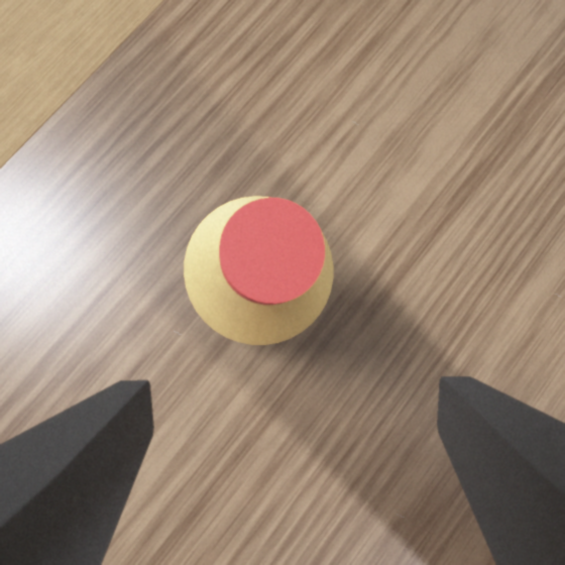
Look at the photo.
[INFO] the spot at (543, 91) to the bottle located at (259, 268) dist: 290 mm
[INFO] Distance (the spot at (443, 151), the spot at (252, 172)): 123 mm
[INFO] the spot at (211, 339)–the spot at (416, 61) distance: 220 mm
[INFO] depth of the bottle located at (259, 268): 140 mm
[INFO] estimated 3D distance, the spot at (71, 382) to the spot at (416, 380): 201 mm
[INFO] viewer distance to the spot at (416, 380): 303 mm
